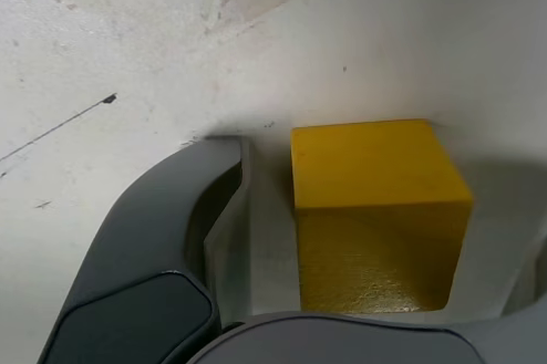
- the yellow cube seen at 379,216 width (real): 4 cm.
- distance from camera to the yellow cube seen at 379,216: 10 cm.
